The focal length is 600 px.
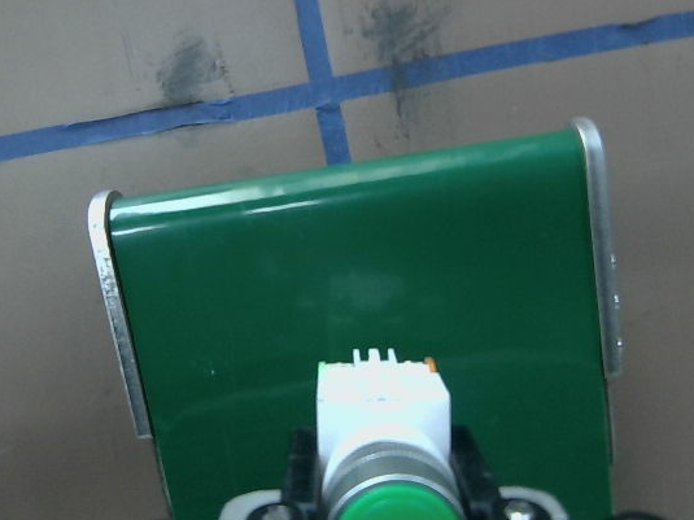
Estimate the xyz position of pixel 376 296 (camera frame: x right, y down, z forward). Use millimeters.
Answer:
(10, 12, 192)

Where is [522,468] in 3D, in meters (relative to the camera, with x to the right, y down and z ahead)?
(0.058, 0.070, 0.204)

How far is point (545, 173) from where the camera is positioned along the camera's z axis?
0.185 m

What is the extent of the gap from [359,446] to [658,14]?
216 millimetres

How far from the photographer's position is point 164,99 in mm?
249

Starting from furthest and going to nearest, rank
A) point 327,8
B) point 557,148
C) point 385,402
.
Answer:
point 327,8, point 557,148, point 385,402

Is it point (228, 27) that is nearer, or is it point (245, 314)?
point (245, 314)

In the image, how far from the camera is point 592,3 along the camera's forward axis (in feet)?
0.790

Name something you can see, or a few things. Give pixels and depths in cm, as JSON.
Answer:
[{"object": "button", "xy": [380, 414], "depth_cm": 14.0}]

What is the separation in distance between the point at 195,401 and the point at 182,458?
0.069ft

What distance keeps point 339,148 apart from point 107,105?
10.0cm

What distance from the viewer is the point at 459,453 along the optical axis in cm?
14.2

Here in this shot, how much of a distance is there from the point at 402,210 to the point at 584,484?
0.111 m

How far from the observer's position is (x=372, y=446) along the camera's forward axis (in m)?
0.130

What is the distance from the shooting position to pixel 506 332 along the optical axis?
7.66 inches

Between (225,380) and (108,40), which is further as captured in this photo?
(108,40)

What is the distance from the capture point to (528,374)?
19.7cm

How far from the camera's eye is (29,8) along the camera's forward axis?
0.794ft
